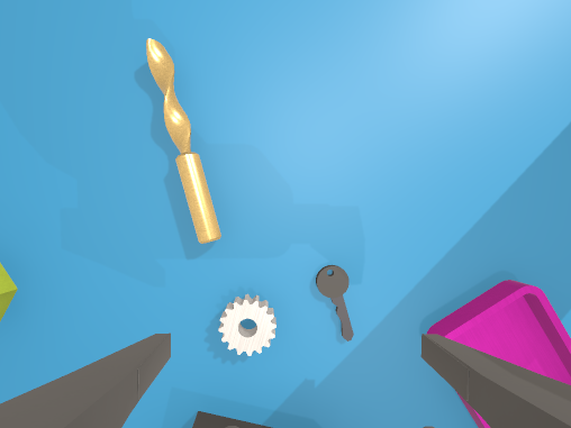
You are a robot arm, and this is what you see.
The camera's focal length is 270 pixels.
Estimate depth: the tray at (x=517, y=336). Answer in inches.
roughly 6.4 in
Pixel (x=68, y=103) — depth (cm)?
roughly 14.8 cm
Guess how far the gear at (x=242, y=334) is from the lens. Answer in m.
roughly 0.146 m
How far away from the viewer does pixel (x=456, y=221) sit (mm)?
roughly 163 mm
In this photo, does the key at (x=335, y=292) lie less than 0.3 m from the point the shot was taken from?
yep
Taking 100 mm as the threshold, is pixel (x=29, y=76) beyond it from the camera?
yep
